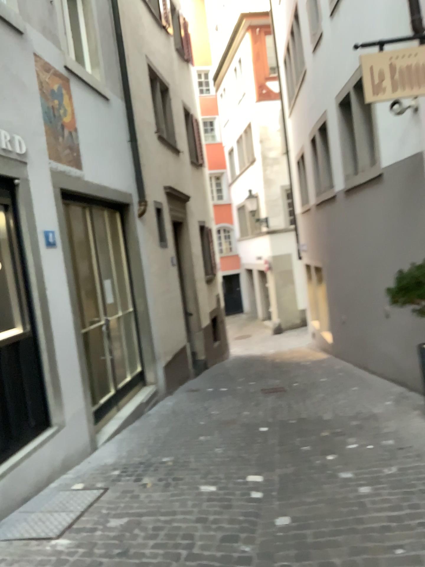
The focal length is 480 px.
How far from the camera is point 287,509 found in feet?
9.34

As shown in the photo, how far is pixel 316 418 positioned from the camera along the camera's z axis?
186 inches

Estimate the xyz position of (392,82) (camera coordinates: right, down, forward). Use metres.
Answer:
(1.49, -1.61, 3.93)

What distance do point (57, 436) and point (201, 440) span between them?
1296mm

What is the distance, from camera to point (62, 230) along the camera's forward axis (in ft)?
14.4

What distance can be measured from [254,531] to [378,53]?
3698mm

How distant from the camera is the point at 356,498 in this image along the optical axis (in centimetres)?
287

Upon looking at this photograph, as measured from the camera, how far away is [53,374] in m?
3.98

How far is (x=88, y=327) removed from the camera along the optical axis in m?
4.69

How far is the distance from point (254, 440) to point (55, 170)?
306 centimetres

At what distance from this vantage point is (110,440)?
15.5 feet

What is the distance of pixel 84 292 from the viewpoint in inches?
188

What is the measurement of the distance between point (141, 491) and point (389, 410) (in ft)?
8.72

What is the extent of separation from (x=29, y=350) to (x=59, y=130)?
7.01ft

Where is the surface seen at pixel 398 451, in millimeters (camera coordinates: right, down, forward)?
(1390, 1297, 3531)

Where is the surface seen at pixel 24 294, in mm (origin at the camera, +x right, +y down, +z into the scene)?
(-1525, 141, 3871)

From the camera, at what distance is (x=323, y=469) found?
11.1 ft

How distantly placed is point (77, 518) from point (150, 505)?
46cm
